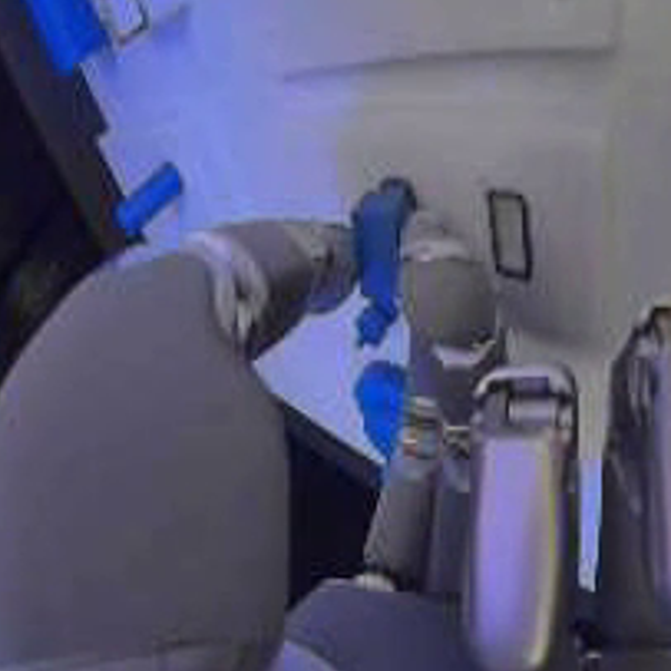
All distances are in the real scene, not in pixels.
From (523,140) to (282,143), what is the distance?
95 millimetres

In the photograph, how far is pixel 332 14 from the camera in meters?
0.113

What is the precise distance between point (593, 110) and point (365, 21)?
0.200 ft

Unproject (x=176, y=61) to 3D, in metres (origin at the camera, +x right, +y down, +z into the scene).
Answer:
(-0.074, -0.101, 0.184)

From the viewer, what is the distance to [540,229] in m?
0.112

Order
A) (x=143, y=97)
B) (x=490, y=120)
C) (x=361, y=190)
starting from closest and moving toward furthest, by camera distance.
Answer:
(x=490, y=120), (x=361, y=190), (x=143, y=97)

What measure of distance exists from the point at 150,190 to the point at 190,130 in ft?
0.112

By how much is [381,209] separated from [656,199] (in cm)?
7.4

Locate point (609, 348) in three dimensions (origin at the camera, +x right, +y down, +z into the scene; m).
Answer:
(0.083, 0.003, 0.119)

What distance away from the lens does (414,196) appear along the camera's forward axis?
134mm

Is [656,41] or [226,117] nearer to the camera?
[656,41]

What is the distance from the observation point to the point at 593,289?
11.1 centimetres

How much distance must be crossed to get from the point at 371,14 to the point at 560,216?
0.213 feet

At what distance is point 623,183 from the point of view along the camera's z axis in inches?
3.63

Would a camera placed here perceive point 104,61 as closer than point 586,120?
No

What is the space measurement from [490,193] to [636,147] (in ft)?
0.134

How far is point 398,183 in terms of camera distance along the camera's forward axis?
0.133m

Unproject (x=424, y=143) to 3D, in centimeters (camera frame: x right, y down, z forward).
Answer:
(2.6, -4.4, 12.3)

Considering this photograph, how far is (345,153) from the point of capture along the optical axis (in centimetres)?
14.6

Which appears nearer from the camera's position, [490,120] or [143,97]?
[490,120]

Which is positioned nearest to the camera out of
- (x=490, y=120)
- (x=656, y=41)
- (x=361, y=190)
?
(x=656, y=41)

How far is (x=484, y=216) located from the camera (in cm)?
12.1

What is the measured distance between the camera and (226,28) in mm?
149
